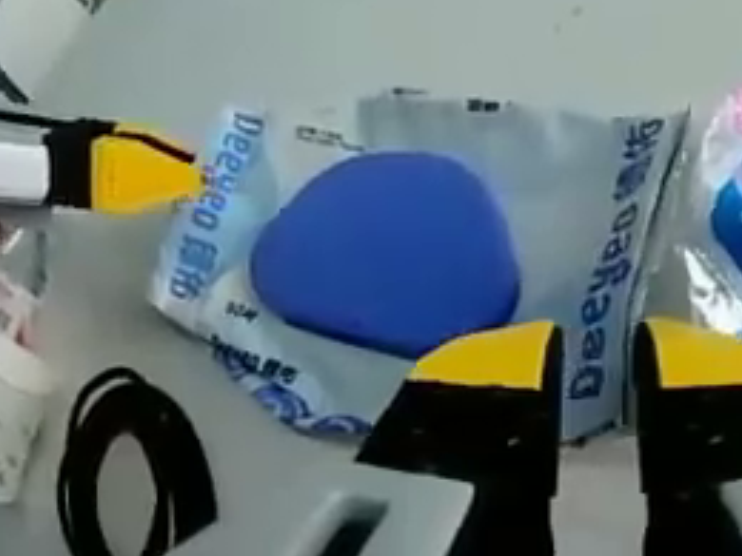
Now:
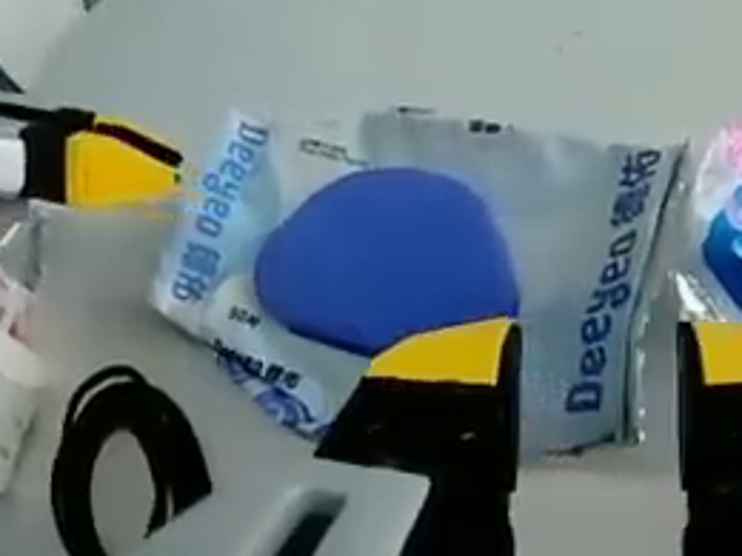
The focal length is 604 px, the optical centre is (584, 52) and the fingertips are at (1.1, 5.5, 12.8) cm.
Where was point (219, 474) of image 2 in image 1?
[220, 473]
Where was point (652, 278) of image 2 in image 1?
[652, 252]
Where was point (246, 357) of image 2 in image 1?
[243, 352]
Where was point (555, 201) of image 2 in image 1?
[555, 177]
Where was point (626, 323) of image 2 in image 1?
[625, 301]
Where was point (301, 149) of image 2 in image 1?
[296, 137]
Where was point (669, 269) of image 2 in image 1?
[674, 243]
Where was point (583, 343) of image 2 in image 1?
[584, 325]
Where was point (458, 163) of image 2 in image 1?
[455, 144]
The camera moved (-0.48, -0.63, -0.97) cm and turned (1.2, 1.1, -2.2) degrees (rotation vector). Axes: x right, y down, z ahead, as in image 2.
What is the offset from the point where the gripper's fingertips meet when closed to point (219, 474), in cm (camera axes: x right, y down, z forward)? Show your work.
Same point in image 1: (220, 473)
Lens distortion: too large to triangulate
Depth by eye ≈ 14.9 cm
Right of the camera ≈ -13.4 cm
Down from the camera ≈ 15.6 cm
From the fingertips = (right, down, depth) - fingertips = (-13.4, 15.6, 14.9) - (1.1, 5.5, 12.8) = (-14.5, 10.1, 2.1) cm
Between the fingers? no
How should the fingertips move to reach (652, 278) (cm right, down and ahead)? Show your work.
Same point in image 1: (652, 252)
Lens distortion: too large to triangulate
Depth by eye ≈ 15.3 cm
Right of the camera ≈ 1.8 cm
Down from the camera ≈ 6.1 cm
From the fingertips = (right, down, depth) - fingertips = (1.8, 6.1, 15.3) - (1.1, 5.5, 12.8) = (0.7, 0.6, 2.5) cm
Between the fingers? no
